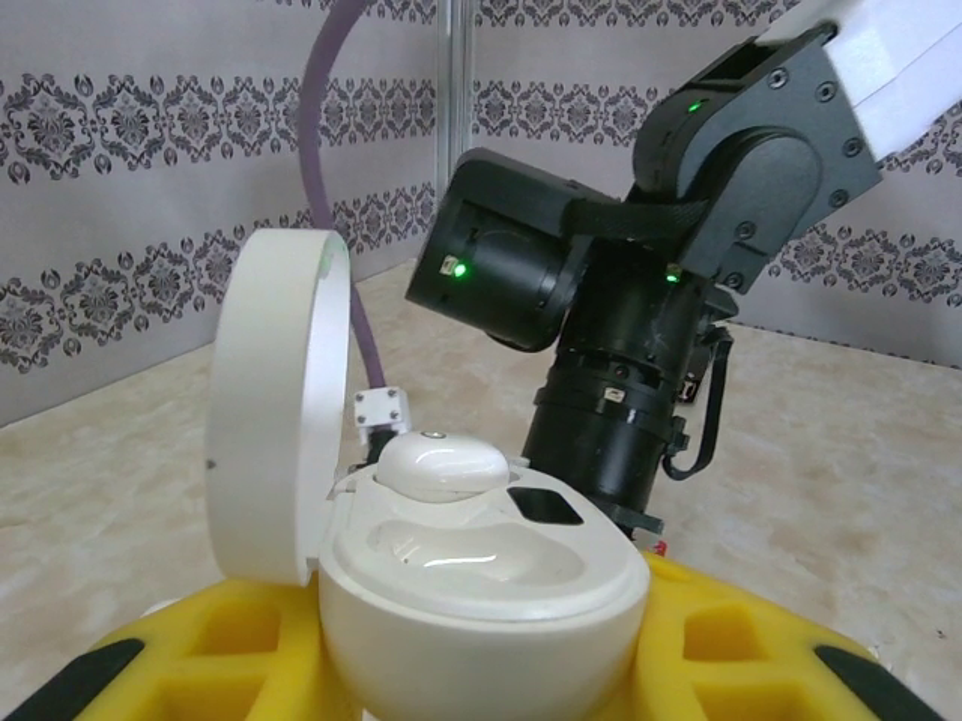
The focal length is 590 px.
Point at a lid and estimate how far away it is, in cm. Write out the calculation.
Location: (278, 430)
Opposite edges: (261, 578), (293, 229)
Apparent span = sqrt((293 - 261)^2 + (578 - 229)^2) = 350 px
Real span ≈ 4.2 cm
Depth = focal length * real span / apparent span = 590 * 4.2 / 350 = 7.1 cm
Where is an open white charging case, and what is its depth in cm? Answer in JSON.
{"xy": [481, 600], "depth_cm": 6.2}
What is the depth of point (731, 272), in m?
0.215
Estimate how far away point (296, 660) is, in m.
0.065
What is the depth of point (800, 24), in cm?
21.1
